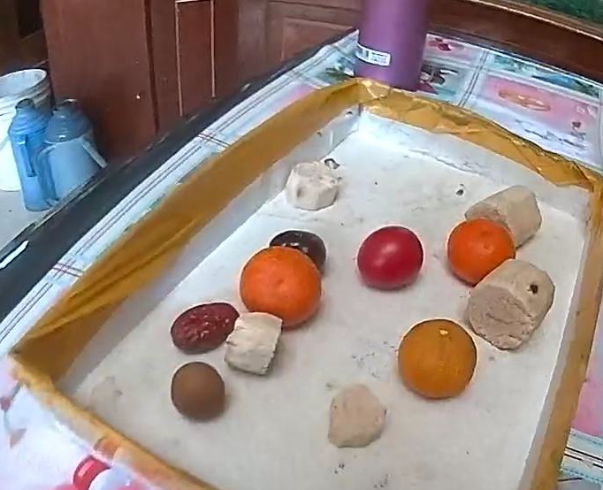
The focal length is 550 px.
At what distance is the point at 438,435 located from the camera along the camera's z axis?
0.658 ft

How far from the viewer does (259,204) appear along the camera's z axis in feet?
1.031

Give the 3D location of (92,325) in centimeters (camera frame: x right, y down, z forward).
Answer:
(-8.7, 3.0, 21.3)

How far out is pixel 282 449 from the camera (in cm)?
19.4

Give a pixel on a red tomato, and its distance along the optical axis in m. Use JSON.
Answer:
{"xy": [390, 256], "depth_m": 0.258}

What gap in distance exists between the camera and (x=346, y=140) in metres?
0.381

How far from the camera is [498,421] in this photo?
206 mm

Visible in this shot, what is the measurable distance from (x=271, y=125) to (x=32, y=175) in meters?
1.531

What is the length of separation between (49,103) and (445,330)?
5.713 ft

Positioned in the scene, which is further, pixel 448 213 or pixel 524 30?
pixel 524 30

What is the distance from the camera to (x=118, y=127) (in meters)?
1.590

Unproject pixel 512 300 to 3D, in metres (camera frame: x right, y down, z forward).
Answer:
(0.091, 0.021, 0.221)

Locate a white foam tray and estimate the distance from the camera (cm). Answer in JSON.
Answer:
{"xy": [581, 325], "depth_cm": 21.6}

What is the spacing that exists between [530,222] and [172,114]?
4.646 feet

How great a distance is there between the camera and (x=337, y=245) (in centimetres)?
29.5

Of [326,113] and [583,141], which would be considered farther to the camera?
[583,141]

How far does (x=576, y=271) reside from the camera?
289mm

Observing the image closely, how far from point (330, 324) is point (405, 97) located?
0.610 feet

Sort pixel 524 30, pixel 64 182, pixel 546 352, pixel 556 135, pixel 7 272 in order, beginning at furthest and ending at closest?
pixel 64 182
pixel 524 30
pixel 556 135
pixel 7 272
pixel 546 352
